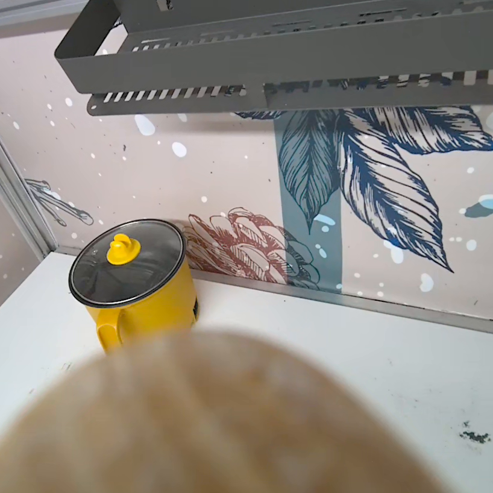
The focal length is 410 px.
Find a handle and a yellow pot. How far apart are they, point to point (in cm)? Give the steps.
Handle: at (111, 316), depth ≈ 51.7 cm
Yellow pot: at (132, 282), depth ≈ 54.1 cm
Difference in the image plane ≈ 4.5 cm
Depth difference = 54.1 − 51.7 = 2.4 cm
Straight-line distance = √(difference in the image plane² + depth difference²) = √(4.5² + 2.4²) = 5.1 cm
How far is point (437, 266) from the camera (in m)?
0.542
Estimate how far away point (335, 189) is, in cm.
53.8
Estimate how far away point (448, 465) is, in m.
0.424
